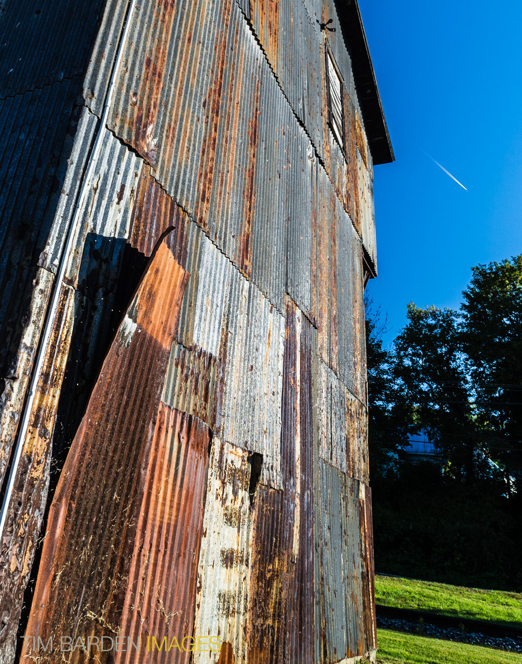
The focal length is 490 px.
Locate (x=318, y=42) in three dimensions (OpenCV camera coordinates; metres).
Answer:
(1.03, -5.18, 8.80)

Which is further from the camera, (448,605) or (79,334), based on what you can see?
(448,605)

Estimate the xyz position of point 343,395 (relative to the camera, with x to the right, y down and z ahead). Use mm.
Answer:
(1284, 986, 7676)

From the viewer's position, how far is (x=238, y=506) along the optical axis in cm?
419

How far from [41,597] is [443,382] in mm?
31734

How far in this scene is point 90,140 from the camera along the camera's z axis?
319cm

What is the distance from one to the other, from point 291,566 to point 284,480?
2.75 feet

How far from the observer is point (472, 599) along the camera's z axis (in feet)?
46.5

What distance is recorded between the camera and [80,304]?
116 inches

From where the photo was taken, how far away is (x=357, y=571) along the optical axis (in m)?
7.06

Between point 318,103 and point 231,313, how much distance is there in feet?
17.4

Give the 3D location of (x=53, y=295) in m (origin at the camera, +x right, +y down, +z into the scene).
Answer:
(-1.17, -0.20, 2.76)

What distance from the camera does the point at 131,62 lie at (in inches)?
146

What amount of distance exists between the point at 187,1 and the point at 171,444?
408cm

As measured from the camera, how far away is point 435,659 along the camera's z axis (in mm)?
7383

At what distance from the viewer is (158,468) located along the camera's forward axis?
127 inches

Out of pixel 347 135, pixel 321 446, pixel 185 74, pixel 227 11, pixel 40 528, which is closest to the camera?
pixel 40 528

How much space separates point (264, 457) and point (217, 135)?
10.3ft

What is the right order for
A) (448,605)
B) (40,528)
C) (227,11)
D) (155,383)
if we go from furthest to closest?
(448,605) > (227,11) > (155,383) > (40,528)

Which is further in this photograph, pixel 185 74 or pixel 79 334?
pixel 185 74

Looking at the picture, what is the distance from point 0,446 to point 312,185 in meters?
6.08

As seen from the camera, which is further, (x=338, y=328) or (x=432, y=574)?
(x=432, y=574)

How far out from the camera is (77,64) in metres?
3.42
